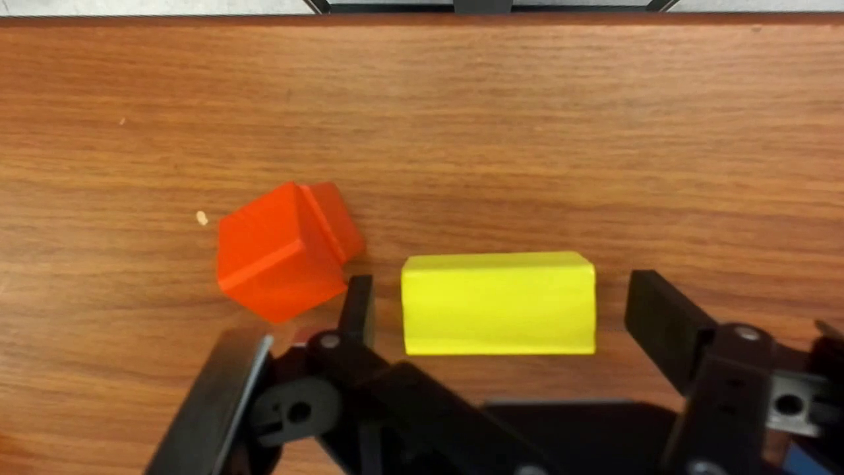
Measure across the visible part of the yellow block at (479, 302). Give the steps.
Real span ≈ 6.1 cm
Opposite edges: (402, 303), (595, 302)
Span in the image = √((595 − 402)² + (303 − 302)²) = 193 px
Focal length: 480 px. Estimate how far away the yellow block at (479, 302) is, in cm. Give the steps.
Distance = focal length × real span / span in the image = 480 × 6.1 / 193 = 15.2 cm
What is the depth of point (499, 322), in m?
0.16
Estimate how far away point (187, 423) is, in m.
0.09
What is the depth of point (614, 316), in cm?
18.1
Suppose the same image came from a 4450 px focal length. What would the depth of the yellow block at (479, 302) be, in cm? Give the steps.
Distance = focal length × real span / span in the image = 4450 × 6.1 / 193 = 140.6 cm
